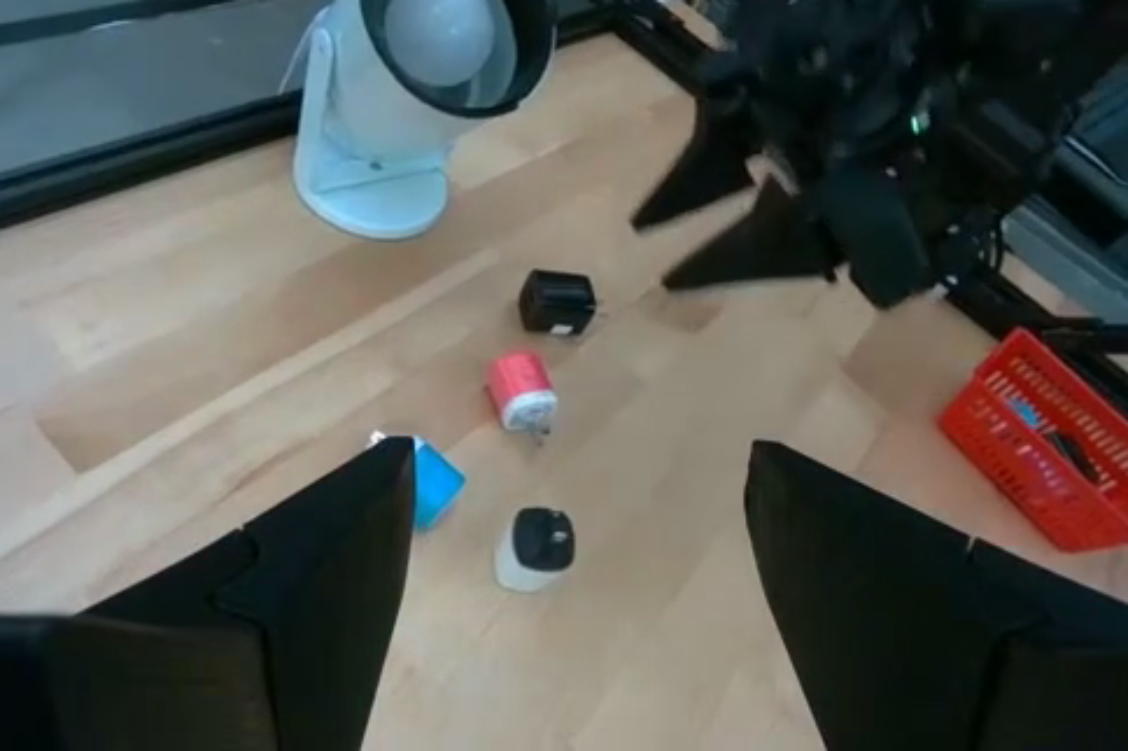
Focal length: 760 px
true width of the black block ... 49 mm
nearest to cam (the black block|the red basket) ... the black block
